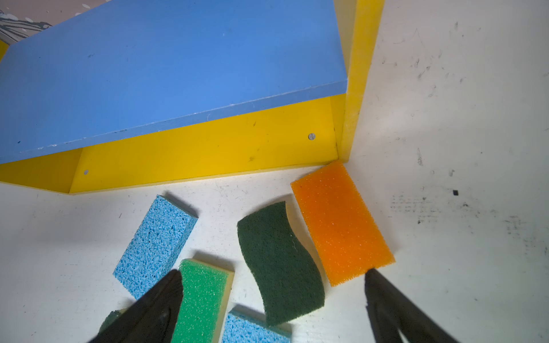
Would moving the dark-green sponge at column 279, row 261 rightward in the camera view bring it horizontally closer to the light blue sponge at column 155, row 247? Return JSON.
Answer:
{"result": "no"}
Which of the image's two halves, right or left, should you print if you want the part of the blue board at column 141, row 67 out of the print? Return JSON.
Answer:
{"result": "right"}
If a right-to-left scan line sweeps across the photo, does it pass the gripper after or before the orange sponge at column 346, row 235? Return JSON.
Answer:
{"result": "after"}
In a horizontally flipped print of this photo, which half, right or left, should you tell a friend to check for the part of the blue board at column 141, row 67? Return JSON.
Answer:
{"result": "right"}
From the camera's view, which way should the light blue sponge at column 155, row 247 not be slid if it is meant to get closer to the dark-green sponge at column 279, row 261 sideways: right or left? Return JSON.
Answer:
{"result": "left"}
